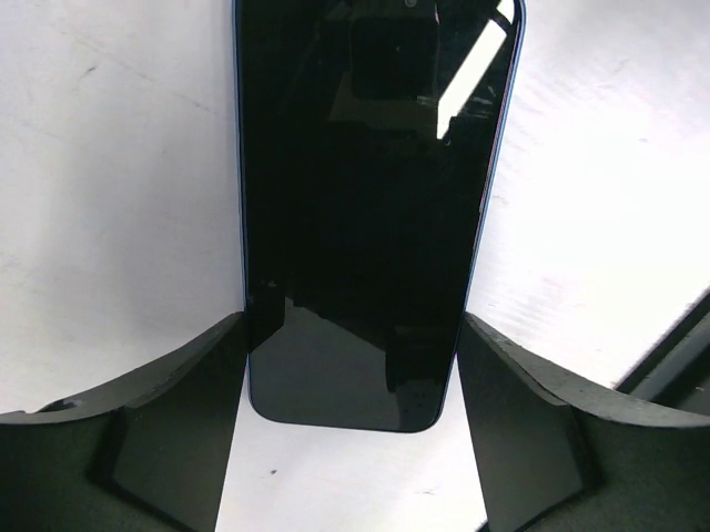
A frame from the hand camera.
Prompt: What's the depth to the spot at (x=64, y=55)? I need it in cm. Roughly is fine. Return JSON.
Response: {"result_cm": 11}

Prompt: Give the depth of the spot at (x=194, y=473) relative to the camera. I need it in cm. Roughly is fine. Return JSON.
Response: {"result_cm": 10}

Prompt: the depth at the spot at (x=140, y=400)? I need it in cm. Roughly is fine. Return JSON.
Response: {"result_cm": 8}

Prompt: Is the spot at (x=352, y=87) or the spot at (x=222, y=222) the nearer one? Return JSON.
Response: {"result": "spot at (x=352, y=87)"}

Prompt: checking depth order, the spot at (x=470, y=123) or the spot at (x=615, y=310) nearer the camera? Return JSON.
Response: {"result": "spot at (x=470, y=123)"}

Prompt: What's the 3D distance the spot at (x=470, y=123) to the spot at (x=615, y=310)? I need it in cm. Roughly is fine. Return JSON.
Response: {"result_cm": 11}

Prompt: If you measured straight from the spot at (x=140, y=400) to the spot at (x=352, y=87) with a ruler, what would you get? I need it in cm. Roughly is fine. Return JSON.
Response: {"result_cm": 9}

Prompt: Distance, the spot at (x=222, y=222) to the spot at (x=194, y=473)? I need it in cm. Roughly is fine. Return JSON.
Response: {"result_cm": 7}

